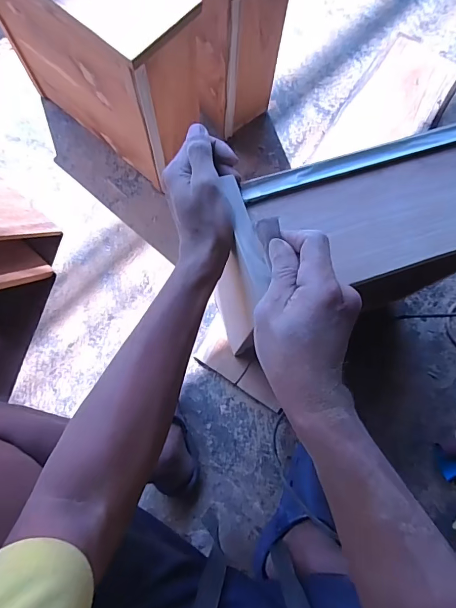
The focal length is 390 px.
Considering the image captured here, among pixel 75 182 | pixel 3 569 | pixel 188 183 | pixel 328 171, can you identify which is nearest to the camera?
pixel 3 569

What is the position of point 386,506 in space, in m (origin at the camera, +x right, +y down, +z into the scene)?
(0.112, 0.144, 0.287)

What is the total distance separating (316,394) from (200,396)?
491 mm

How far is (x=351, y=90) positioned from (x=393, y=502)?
2.973 ft

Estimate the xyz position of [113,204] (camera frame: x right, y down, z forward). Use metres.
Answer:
(-0.248, -0.216, 0.823)

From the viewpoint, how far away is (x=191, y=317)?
14.65 inches

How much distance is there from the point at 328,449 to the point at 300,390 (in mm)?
47

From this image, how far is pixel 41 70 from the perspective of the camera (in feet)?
2.52

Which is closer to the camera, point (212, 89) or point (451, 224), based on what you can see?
point (451, 224)

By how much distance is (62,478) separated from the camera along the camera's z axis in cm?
31.0

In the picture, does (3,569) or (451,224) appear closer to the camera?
(3,569)

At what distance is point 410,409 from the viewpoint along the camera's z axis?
29.96 inches

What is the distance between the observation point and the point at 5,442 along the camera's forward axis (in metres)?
0.36

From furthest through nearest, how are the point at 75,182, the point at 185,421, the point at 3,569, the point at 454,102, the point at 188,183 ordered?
the point at 454,102 → the point at 75,182 → the point at 185,421 → the point at 188,183 → the point at 3,569

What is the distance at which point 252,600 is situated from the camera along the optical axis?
0.44 metres

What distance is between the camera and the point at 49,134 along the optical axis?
848 millimetres

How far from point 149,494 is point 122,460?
0.45m

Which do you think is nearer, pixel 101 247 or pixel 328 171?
pixel 328 171

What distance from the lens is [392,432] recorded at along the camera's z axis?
0.76 meters

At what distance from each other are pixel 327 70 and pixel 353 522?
96.3 cm

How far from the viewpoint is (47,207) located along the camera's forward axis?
0.81m

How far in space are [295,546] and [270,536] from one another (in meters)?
0.06

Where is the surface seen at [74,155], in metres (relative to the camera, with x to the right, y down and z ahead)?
(-0.341, -0.329, 0.839)
